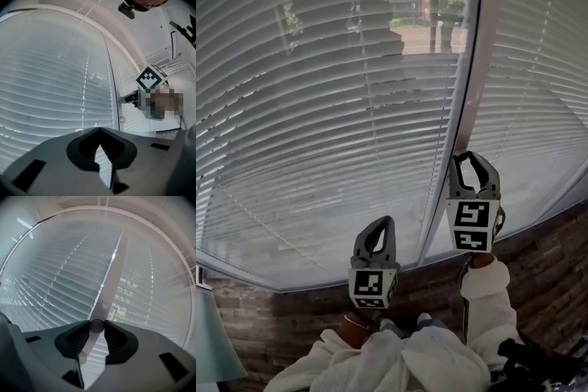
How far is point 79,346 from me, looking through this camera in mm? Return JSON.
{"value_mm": 65}

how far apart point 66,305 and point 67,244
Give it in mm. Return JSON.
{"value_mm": 266}

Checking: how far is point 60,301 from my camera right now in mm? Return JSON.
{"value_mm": 152}

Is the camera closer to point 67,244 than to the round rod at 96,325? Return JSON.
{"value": false}

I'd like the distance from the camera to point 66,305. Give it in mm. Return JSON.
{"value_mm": 151}

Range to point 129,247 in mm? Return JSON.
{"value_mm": 203}

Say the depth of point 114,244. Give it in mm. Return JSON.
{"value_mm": 200}

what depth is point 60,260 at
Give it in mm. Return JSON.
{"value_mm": 176}

